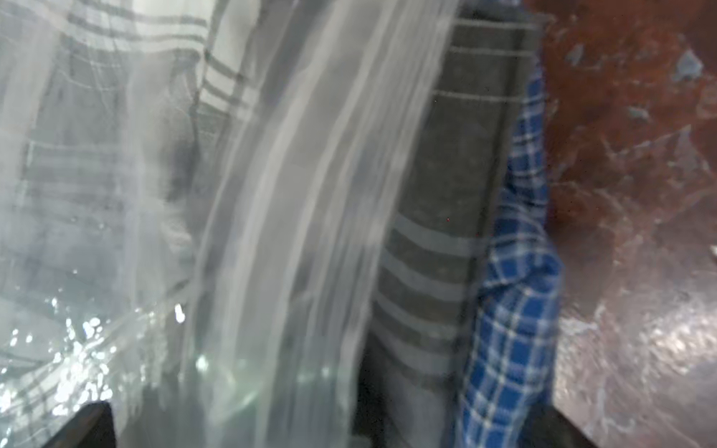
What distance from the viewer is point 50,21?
0.466 ft

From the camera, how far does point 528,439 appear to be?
0.335ft

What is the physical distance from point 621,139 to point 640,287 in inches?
1.44

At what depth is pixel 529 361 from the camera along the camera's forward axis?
96mm

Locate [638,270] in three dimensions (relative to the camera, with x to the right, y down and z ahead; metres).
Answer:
(0.072, 0.010, 0.135)

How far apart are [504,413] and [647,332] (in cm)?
6.2

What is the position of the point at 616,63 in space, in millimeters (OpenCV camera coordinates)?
(64, -38, 122)

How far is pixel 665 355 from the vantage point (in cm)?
13.9

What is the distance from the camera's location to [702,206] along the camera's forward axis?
12.5 cm

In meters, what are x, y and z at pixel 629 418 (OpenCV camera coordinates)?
(0.073, 0.048, 0.147)

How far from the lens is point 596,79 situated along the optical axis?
124 millimetres

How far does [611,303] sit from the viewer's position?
5.48 inches

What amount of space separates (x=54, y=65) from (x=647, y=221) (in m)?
0.176

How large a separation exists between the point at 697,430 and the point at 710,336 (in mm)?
25

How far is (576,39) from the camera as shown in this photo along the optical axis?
0.123m

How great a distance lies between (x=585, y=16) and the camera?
12.1 centimetres
